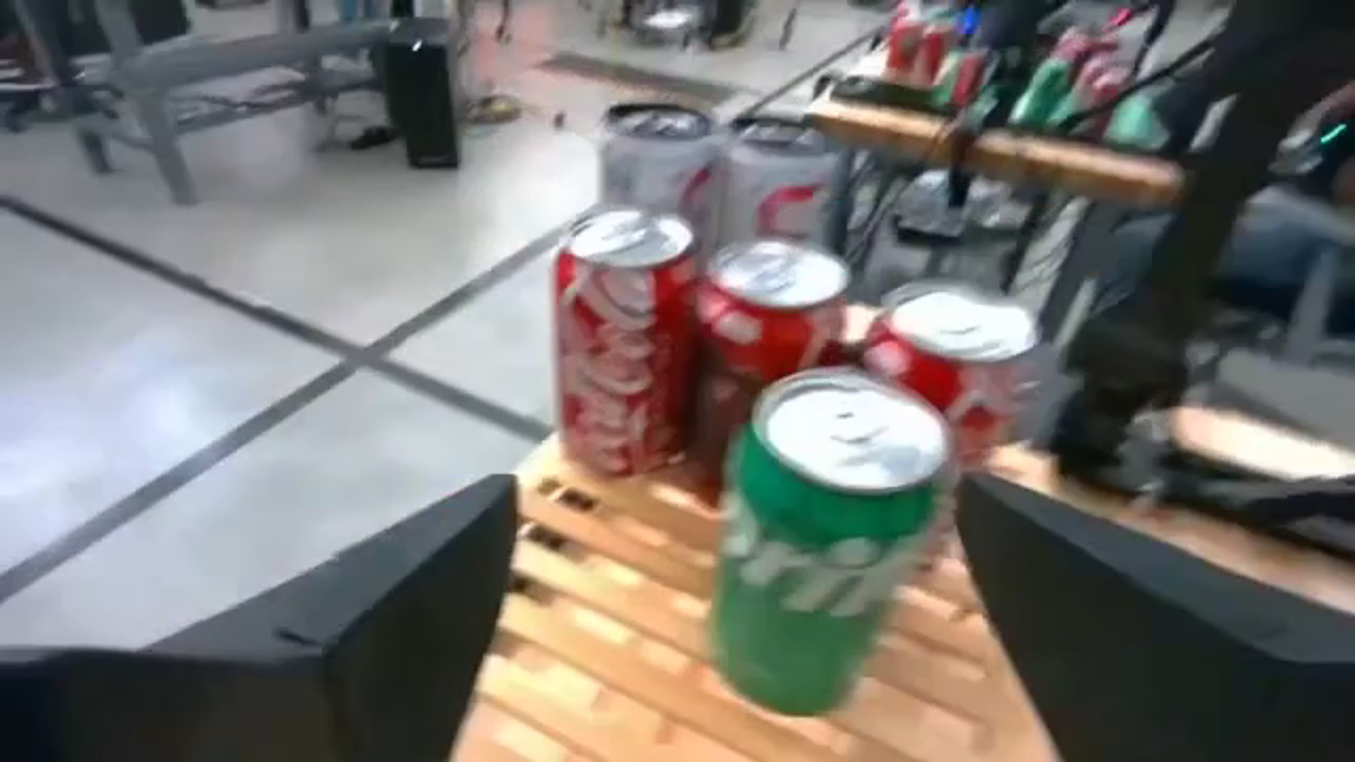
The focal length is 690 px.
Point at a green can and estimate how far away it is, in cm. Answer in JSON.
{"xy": [816, 540], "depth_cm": 19.2}
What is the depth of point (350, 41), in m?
3.150
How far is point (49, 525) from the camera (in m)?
1.483
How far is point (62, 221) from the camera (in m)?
2.537
